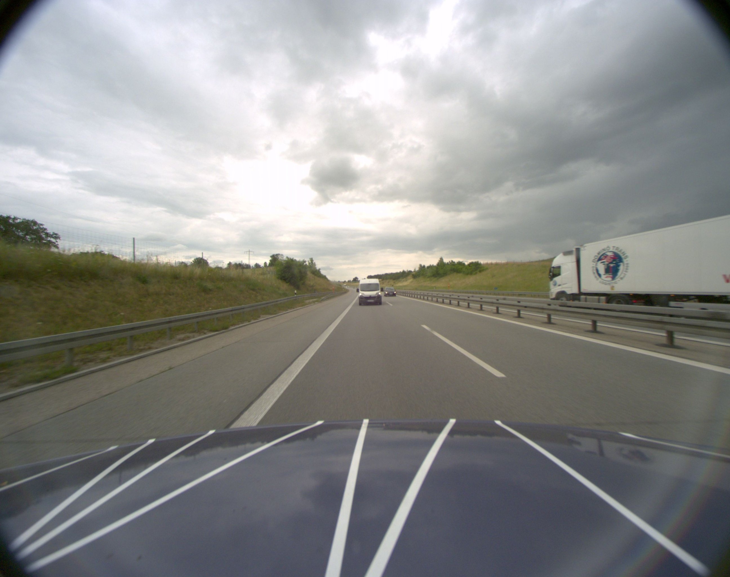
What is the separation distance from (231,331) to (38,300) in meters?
5.04

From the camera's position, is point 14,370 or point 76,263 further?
point 76,263

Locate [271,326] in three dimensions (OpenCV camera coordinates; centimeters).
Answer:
(-441, 164, 1193)

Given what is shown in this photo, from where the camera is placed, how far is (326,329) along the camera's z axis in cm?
1065

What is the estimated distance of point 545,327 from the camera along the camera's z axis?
9.78 meters

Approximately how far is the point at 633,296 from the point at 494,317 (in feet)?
22.5

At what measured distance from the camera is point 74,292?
7952 millimetres

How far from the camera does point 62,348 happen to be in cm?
488

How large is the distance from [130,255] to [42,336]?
6.89 metres

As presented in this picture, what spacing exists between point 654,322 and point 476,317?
651cm

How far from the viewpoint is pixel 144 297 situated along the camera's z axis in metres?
9.96

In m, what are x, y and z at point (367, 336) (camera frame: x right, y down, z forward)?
(0.05, 1.54, 8.74)

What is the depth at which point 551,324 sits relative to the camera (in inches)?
433

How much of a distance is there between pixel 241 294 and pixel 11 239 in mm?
10277

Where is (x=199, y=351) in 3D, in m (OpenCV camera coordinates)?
(-4.74, 1.71, 7.30)

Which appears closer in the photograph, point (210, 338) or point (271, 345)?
point (271, 345)

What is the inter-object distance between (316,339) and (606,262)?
52.8 ft

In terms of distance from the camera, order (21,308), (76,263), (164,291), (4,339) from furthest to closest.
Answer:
1. (164,291)
2. (76,263)
3. (21,308)
4. (4,339)

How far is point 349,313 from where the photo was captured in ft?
55.8

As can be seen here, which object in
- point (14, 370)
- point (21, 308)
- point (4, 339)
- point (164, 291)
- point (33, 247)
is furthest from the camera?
point (164, 291)

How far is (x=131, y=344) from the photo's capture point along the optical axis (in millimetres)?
6945

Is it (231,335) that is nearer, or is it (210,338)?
(210,338)

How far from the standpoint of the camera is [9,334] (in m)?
5.54
